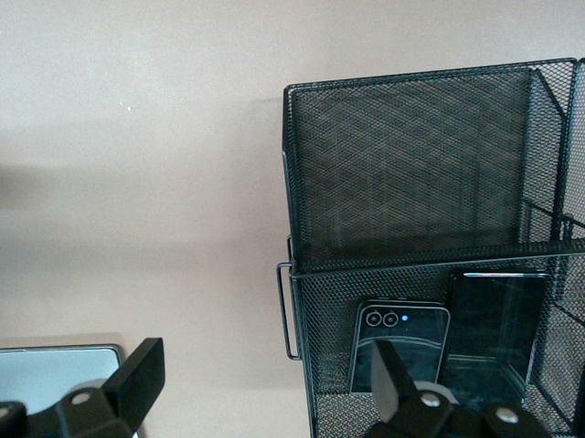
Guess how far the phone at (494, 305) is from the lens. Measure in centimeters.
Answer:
Approximately 27.3 centimeters
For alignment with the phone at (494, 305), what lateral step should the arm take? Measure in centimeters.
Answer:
Right 16.8 centimeters
